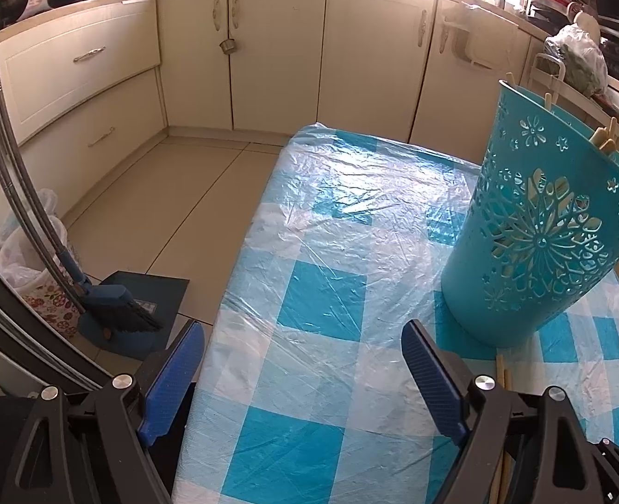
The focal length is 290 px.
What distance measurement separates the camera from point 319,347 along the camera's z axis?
0.171 m

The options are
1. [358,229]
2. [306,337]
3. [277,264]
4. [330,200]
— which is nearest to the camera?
[306,337]

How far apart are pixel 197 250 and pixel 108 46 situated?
0.814 m

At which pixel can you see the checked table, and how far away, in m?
[313,298], 0.196 m

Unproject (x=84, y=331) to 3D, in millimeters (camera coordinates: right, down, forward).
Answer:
(-517, 188, 490)

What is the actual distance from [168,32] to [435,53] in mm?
1034

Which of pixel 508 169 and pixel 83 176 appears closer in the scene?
pixel 508 169

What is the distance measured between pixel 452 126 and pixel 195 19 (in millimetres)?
1072

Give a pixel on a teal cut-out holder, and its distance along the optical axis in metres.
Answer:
[540, 224], 0.107 metres

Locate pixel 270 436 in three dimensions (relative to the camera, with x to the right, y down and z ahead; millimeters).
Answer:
(-20, 100, 130)

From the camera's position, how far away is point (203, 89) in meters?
1.003

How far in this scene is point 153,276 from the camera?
68.6 centimetres

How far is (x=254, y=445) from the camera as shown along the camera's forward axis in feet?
0.412

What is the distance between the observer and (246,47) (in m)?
0.846

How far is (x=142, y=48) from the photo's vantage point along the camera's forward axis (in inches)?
30.26

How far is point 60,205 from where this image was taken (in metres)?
0.695

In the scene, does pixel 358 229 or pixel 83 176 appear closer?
pixel 358 229

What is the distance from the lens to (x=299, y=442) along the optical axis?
0.130 meters

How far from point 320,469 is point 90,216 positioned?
1.122 metres
